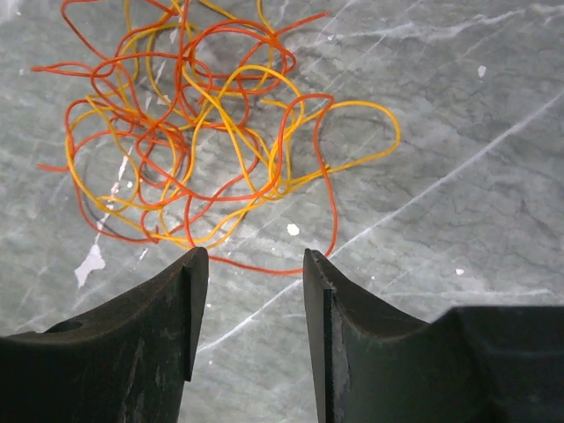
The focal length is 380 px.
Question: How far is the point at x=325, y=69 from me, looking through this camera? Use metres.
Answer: 0.210 metres.

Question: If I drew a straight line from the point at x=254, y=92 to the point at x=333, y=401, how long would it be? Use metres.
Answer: 0.170 metres.

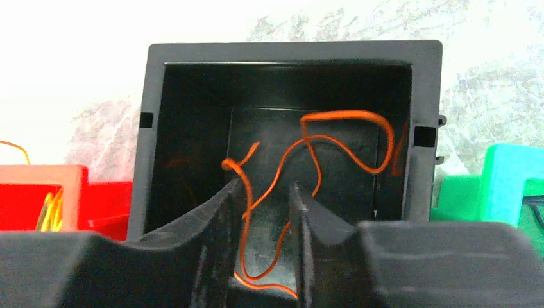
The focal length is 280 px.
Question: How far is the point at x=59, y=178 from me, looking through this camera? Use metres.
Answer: 0.129 metres.

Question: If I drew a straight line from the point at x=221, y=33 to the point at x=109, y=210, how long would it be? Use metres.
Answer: 0.140 metres.

